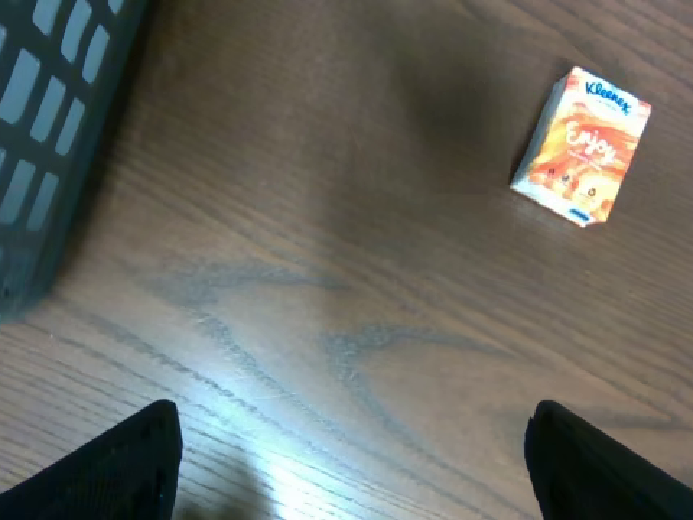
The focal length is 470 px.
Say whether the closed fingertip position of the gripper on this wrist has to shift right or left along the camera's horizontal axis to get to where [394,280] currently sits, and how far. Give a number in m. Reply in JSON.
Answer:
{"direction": "right", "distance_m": 0.028}

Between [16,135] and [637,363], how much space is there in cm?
32.8

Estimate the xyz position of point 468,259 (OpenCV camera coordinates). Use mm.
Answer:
(71, 0, 271)

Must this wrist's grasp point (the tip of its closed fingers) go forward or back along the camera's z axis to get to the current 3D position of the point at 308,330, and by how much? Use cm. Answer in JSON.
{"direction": "forward", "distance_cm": 16.8}

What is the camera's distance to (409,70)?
10.97 inches

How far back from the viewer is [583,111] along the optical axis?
0.250m

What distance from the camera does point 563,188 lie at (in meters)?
0.250

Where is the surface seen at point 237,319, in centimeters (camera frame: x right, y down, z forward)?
(-6.0, 3.3, 26.1)

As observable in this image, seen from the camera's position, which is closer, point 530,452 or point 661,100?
point 530,452

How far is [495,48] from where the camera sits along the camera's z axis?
0.283m

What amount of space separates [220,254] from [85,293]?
0.076 meters

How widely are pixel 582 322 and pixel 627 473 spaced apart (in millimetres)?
230

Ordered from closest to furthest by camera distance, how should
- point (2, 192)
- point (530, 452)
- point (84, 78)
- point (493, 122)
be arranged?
point (530, 452) < point (2, 192) < point (84, 78) < point (493, 122)

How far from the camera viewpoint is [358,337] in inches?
10.39

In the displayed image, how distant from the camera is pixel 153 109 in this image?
0.879ft

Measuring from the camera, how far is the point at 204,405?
10.10 inches

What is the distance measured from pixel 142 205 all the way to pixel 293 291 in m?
0.097

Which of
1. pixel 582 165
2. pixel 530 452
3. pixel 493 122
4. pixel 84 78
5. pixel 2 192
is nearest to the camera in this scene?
pixel 530 452

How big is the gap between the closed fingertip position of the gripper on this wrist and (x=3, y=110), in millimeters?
164

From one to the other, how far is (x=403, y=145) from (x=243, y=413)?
177 millimetres

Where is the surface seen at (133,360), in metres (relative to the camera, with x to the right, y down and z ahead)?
(-0.116, 0.055, 0.256)

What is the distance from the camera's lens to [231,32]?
274mm

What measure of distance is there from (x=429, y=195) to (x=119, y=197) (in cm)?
17.6

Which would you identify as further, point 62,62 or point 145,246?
point 145,246

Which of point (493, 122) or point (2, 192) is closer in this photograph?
point (2, 192)

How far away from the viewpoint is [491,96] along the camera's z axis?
0.280 metres

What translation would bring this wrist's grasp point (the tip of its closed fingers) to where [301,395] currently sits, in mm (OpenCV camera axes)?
(-25, 41, 165)
